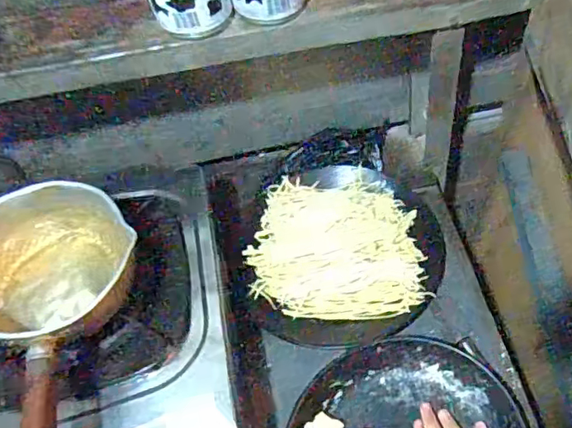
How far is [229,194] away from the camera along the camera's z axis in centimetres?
74.2

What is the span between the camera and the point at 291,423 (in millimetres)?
585

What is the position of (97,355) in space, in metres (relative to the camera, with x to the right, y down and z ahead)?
(-0.165, 0.130, 0.531)

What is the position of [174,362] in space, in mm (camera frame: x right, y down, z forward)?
(-104, 147, 559)

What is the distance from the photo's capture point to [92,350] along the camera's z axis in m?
0.526

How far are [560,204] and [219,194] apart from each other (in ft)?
1.444

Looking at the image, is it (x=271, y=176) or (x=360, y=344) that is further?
(x=271, y=176)

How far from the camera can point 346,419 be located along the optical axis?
590 millimetres

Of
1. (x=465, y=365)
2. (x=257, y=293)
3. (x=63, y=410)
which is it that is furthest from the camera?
(x=257, y=293)

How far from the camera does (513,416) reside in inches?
21.41

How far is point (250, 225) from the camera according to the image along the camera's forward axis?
2.406 ft

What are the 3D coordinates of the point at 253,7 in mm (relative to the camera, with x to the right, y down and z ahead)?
(-27, -199, 542)

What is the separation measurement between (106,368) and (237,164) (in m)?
0.320

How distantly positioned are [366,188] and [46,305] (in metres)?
0.395

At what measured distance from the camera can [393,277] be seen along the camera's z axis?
0.666m

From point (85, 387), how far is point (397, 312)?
0.330 metres

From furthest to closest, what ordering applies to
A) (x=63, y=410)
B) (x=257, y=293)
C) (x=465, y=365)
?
(x=257, y=293)
(x=465, y=365)
(x=63, y=410)

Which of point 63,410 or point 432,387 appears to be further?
point 432,387

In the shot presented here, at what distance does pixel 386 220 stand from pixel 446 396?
9.38 inches

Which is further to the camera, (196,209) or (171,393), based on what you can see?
(196,209)

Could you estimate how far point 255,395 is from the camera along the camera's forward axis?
610 mm

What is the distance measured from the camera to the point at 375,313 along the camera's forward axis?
25.51 inches

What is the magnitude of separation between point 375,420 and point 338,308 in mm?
143
